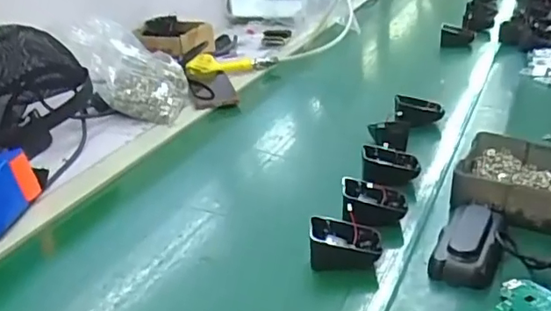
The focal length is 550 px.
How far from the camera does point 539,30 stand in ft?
3.667

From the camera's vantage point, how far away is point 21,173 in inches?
25.99

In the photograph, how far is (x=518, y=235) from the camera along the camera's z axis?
55.6 cm

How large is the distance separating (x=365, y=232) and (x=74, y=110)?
1.890ft

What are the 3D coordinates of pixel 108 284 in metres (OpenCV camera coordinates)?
(-0.166, 0.128, 0.544)

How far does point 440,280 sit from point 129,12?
1.274 m

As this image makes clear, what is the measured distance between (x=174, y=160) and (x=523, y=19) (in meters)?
0.775

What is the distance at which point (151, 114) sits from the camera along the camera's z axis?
2.953ft

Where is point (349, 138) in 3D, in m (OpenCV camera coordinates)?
(0.146, -0.034, 1.107)

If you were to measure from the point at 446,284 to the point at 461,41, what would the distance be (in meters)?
0.824

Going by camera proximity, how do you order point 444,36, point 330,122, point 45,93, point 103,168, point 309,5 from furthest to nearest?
1. point 309,5
2. point 444,36
3. point 330,122
4. point 45,93
5. point 103,168

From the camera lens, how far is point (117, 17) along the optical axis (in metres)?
1.524

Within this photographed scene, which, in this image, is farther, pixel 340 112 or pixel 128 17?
pixel 128 17

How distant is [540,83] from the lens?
3.044 ft

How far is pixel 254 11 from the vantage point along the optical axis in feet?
4.800

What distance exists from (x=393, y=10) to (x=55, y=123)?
45.09 inches

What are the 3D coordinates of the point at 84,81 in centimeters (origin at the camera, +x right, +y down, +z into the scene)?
(-30.6, -11.9, 87.6)

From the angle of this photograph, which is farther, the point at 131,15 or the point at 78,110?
the point at 131,15

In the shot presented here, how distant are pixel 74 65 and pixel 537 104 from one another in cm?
72.1

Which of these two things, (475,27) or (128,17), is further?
(128,17)

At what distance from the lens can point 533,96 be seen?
89.8 centimetres

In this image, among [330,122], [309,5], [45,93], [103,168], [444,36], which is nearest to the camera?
[103,168]

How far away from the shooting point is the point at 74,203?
27.25 inches
